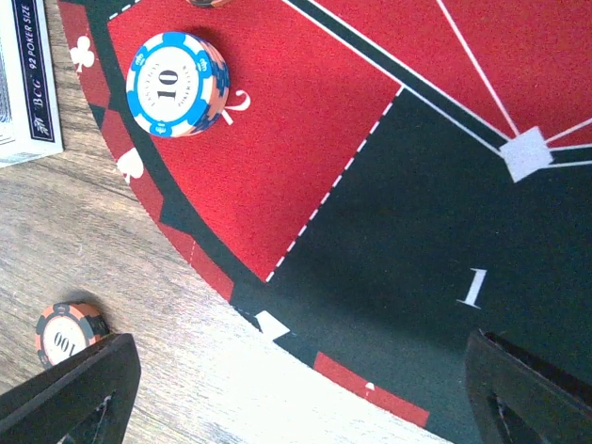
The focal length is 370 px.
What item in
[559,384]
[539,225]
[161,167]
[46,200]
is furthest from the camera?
[46,200]

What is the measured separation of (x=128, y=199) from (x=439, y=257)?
136mm

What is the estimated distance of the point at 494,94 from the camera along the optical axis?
0.117m

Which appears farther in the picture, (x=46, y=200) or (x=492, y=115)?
(x=46, y=200)

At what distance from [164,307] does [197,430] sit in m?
0.058

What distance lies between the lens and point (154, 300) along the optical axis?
0.168 m

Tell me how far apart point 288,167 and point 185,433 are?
12.9cm

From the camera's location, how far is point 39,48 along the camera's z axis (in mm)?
174

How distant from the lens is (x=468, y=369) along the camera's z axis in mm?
93

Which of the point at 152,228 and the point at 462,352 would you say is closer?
the point at 462,352

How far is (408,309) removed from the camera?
0.129m

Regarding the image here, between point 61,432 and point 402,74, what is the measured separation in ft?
0.436

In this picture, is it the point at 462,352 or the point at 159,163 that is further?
the point at 159,163

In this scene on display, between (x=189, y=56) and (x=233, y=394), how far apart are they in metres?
0.138

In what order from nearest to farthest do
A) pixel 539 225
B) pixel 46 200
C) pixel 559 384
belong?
pixel 559 384
pixel 539 225
pixel 46 200

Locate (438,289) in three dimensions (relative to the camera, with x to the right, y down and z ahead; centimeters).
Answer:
(4.9, 2.3, 12.5)

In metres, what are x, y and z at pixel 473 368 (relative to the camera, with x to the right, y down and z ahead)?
(0.044, 0.036, 0.090)

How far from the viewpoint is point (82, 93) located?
0.176 meters

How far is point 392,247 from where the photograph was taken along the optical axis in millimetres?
130

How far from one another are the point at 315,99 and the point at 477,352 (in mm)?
98

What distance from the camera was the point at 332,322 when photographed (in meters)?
0.138

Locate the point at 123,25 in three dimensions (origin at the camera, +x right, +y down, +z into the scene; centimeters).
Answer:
(-7.7, -8.8, 16.2)

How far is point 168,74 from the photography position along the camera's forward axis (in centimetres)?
14.0
